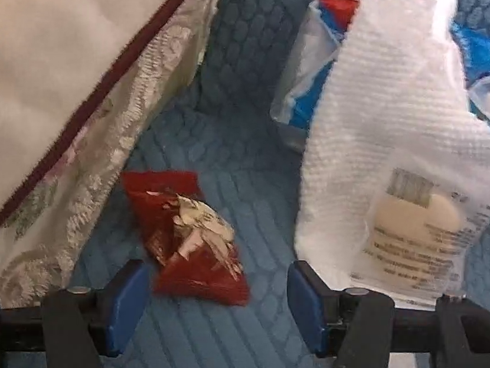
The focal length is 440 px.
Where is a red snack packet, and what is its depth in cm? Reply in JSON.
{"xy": [181, 229], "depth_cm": 18.8}
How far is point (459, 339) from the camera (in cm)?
7.4
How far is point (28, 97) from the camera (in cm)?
11.0
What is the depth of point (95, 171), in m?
0.177
